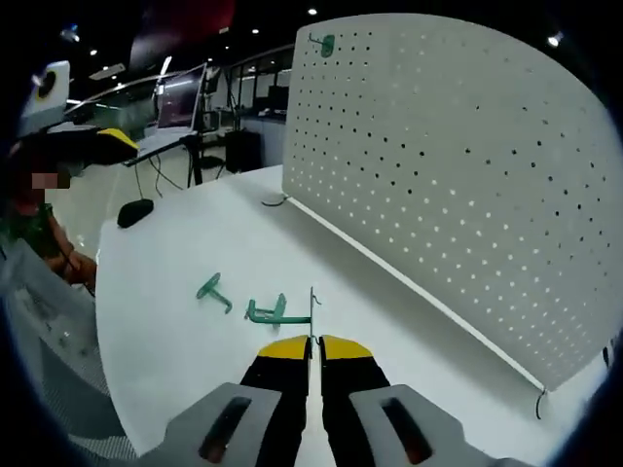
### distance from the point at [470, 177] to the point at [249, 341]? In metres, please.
0.297

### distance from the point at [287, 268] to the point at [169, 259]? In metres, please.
0.189

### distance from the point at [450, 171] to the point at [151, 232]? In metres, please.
0.483

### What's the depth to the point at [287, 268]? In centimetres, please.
28.6

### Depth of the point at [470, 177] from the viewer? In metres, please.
0.168

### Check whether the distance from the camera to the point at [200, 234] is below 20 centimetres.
no

